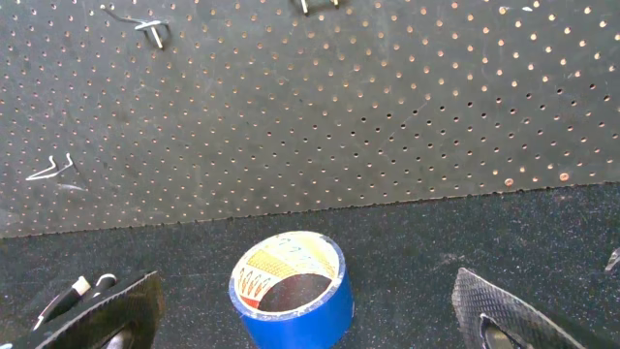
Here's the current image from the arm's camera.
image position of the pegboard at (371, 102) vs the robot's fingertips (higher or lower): higher
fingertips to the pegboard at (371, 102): 25.1 centimeters
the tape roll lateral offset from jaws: 2.0 centimeters left
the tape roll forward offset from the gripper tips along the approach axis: 13.3 centimeters
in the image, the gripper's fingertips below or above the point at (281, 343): above
